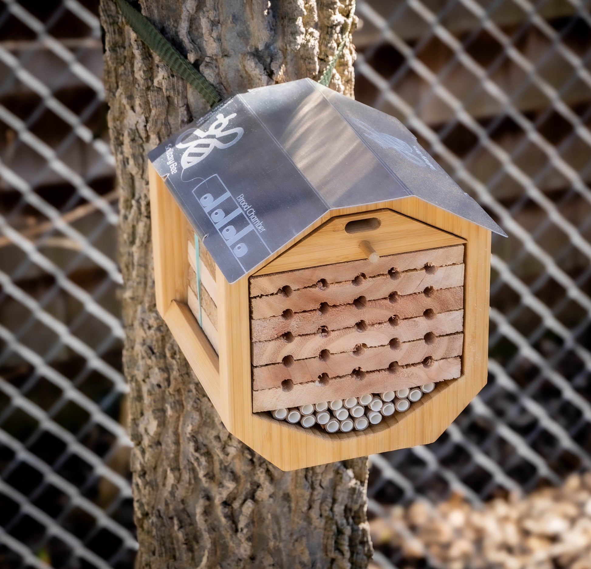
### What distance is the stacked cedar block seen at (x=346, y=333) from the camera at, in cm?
~87.9 cm

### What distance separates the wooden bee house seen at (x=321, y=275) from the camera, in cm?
~85.0 cm

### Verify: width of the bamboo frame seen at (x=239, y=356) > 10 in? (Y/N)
N

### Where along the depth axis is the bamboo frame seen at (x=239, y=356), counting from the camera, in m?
~0.851 m

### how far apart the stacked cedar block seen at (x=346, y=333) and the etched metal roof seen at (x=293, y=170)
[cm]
~12.5 cm

